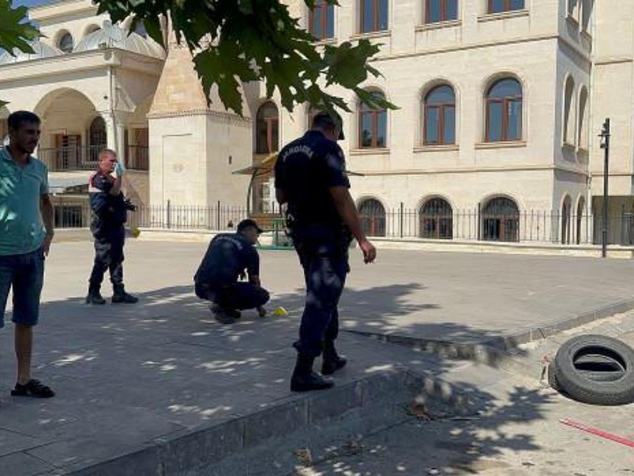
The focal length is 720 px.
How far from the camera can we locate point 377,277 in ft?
42.4

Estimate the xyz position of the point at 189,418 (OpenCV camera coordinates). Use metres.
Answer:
(-0.74, 1.05, 4.19)

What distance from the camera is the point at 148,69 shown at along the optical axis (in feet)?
101

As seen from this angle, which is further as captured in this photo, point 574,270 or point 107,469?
point 574,270

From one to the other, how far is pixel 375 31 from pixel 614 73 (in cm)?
992

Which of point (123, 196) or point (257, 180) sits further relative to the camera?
point (257, 180)

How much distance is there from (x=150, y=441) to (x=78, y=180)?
3054 centimetres

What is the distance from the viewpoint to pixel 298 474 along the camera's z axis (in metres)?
4.23

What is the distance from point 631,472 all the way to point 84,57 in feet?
97.1

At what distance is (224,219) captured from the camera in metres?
28.4

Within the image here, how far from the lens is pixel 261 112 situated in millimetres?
31967

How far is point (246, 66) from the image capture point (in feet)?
9.16

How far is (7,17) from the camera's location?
2.83 m

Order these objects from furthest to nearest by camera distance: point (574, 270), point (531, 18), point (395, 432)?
point (531, 18) > point (574, 270) > point (395, 432)

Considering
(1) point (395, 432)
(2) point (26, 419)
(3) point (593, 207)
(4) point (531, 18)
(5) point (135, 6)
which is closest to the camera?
(5) point (135, 6)

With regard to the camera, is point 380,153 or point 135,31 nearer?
point 135,31

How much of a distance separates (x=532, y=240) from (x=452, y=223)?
3.03 meters

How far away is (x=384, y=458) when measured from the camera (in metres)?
4.48

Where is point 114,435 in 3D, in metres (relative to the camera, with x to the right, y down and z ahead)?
(-1.08, 1.05, 3.85)

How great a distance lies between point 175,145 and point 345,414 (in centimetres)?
2509

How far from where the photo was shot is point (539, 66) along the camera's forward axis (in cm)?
2424

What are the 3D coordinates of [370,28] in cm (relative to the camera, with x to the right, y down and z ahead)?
(206, -809, 2797)

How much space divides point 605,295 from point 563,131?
16.0m
